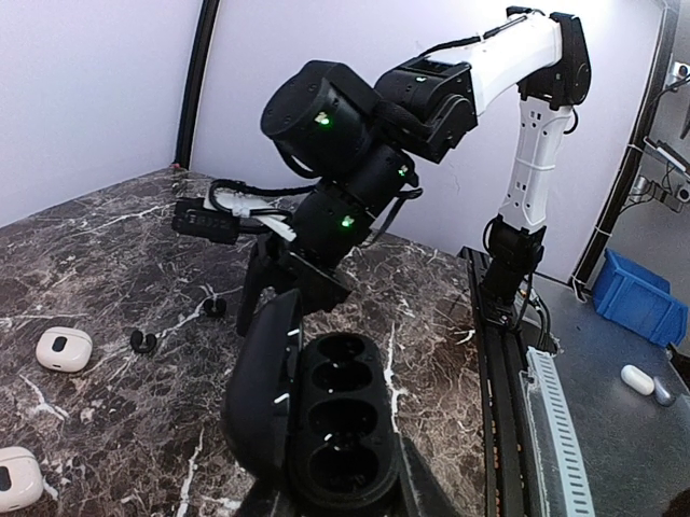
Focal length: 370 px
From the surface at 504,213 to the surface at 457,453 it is 35.9 centimeters.
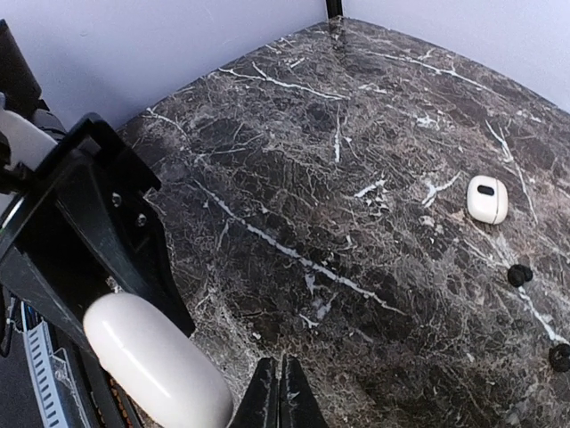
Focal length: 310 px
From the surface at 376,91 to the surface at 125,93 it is 46.7 centimeters.
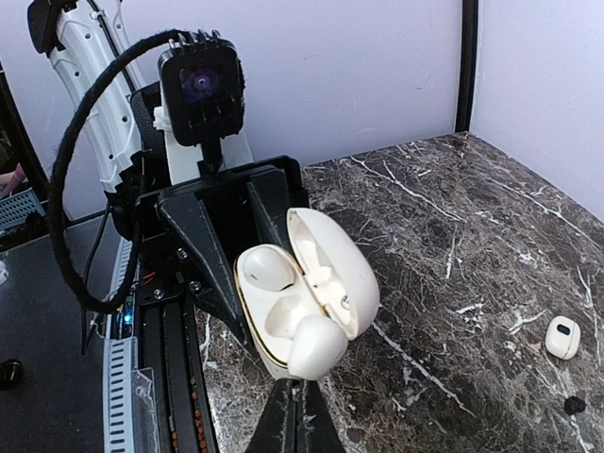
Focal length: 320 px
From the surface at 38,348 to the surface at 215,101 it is 45.7 centimeters.
